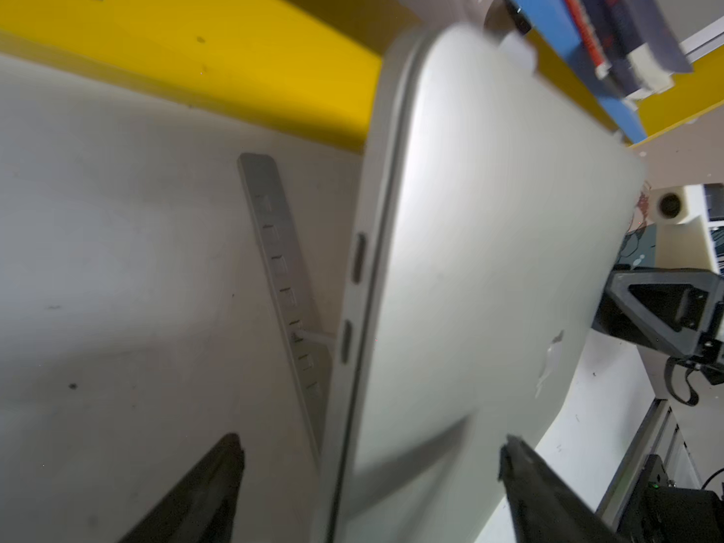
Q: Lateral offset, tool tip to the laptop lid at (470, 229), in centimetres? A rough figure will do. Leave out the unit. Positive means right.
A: 2
